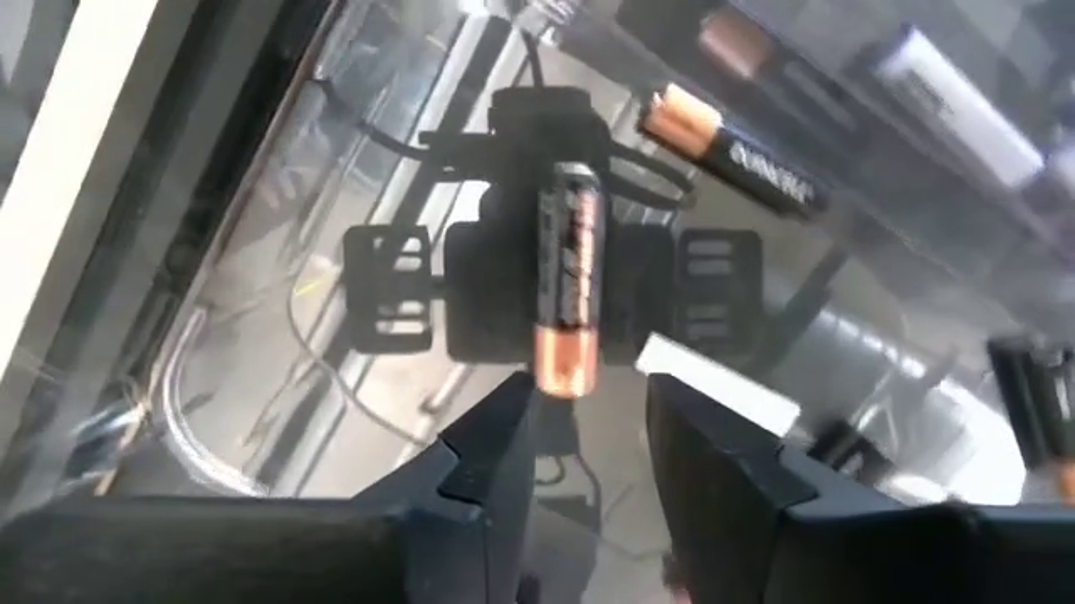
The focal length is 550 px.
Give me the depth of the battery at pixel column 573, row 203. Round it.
12 cm
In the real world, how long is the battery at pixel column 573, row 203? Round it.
5 cm
